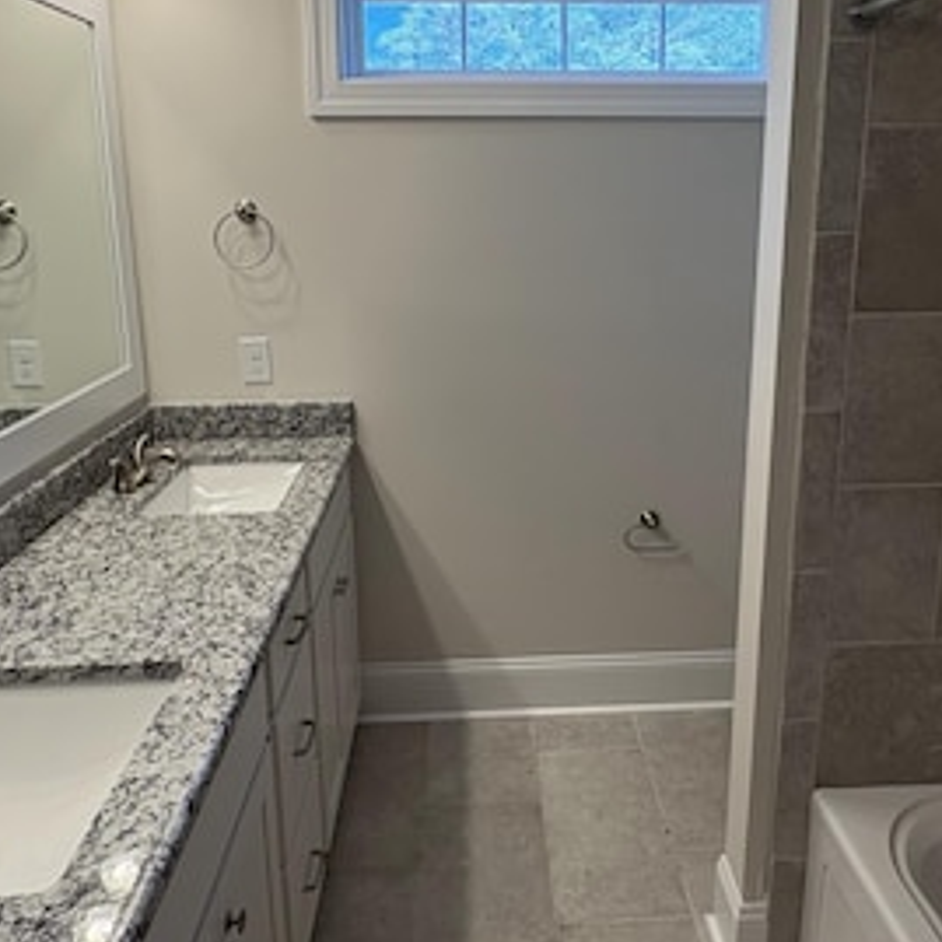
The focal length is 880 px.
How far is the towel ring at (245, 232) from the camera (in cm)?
239.1
